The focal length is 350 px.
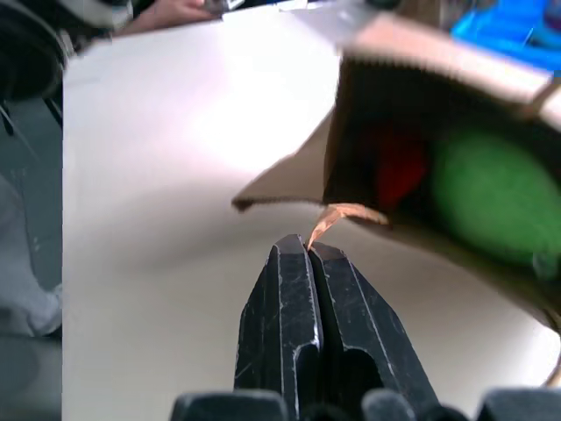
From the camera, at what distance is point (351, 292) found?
67mm

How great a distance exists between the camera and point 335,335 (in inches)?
2.34

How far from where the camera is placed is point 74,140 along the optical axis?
356 mm

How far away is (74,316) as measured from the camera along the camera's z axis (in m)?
0.223

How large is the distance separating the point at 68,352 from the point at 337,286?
8.16 inches

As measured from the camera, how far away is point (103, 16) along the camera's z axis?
0.215 meters

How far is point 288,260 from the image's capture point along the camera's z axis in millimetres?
75

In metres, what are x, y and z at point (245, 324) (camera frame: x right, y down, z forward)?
(-0.005, 0.021, 0.064)

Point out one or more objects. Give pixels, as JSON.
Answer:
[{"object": "red chili toy", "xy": [398, 167]}]

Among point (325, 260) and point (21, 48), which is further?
point (21, 48)

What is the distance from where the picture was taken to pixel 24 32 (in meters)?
0.201

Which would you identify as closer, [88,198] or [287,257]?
[287,257]

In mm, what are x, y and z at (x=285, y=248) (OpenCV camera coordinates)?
(2, 9, 79)

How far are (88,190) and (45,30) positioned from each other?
136mm

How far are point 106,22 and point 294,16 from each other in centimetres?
47.2

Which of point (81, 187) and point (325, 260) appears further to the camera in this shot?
point (81, 187)

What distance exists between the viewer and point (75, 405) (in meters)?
0.187
